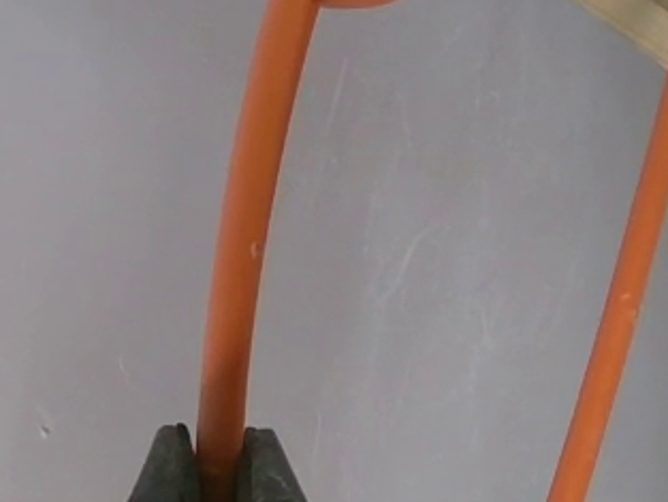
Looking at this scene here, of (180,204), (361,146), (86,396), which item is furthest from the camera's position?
(361,146)

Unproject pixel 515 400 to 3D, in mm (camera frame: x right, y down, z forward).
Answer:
(100, 85, 523)

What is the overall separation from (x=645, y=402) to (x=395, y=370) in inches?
9.10

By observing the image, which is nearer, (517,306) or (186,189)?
(186,189)

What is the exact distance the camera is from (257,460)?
0.394 ft

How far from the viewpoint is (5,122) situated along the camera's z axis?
0.324 metres

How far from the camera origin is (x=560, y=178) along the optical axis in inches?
22.18

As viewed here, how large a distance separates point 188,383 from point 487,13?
279mm

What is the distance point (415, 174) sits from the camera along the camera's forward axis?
1.566 feet

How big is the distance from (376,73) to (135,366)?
0.645 feet

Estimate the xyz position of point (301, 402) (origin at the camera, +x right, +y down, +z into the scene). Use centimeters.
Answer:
(-1.5, 6.9, 41.5)

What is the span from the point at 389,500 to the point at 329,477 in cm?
4.4

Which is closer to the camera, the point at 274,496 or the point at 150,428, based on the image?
the point at 274,496

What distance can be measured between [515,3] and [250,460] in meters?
0.467

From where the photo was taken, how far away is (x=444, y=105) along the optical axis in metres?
0.498

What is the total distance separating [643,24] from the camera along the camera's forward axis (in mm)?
288

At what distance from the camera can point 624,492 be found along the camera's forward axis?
589mm

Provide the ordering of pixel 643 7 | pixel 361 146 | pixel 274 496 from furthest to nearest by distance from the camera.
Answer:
1. pixel 361 146
2. pixel 643 7
3. pixel 274 496

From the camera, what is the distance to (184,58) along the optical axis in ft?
1.254

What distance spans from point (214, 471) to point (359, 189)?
0.339m

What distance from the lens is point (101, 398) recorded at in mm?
343

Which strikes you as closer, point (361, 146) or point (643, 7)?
point (643, 7)

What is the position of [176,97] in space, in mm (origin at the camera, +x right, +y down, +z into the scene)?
(-65, -62, 377)
